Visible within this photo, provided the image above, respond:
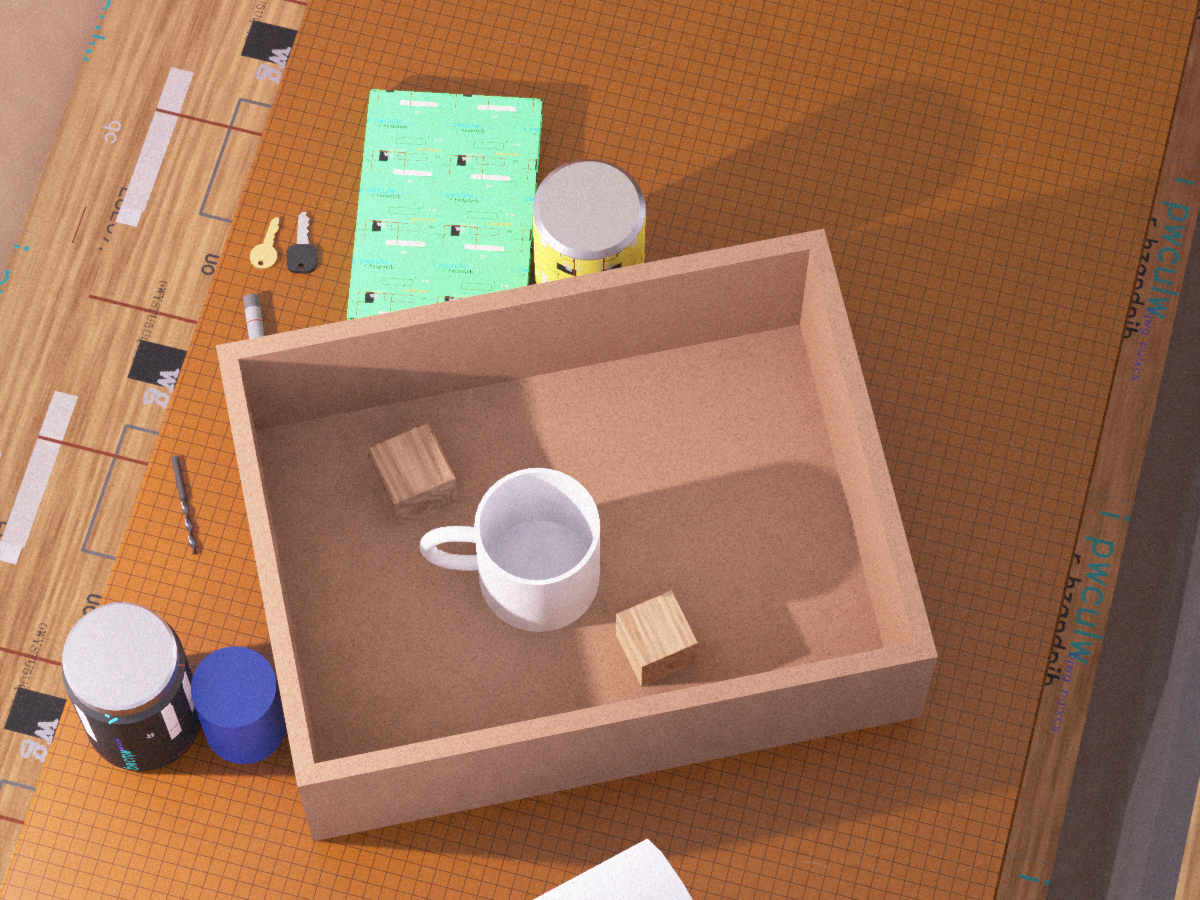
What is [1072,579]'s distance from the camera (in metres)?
2.88

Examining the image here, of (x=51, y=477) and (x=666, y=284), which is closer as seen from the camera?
(x=666, y=284)

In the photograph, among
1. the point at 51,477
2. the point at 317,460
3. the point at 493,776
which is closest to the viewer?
the point at 493,776

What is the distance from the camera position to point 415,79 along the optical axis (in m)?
2.35

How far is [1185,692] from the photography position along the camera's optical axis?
1981mm

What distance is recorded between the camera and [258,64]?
3068 millimetres

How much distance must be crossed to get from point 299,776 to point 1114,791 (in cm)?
61.2

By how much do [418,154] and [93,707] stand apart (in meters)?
0.48

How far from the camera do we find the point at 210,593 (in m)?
2.20

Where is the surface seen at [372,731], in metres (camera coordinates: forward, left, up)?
(2.160, 0.147, -0.182)

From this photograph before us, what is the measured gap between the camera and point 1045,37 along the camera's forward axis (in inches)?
92.90

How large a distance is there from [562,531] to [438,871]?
0.24m

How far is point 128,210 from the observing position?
3011 mm

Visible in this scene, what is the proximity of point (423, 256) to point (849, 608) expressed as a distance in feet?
1.24

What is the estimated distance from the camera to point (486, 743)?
80.10 inches

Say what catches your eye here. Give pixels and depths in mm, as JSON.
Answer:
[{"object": "book", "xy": [443, 199], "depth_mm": 2287}, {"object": "battery", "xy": [253, 316], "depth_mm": 2265}]

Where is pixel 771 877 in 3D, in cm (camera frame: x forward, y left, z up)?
(212.6, -10.9, -27.2)

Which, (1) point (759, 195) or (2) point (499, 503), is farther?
(1) point (759, 195)
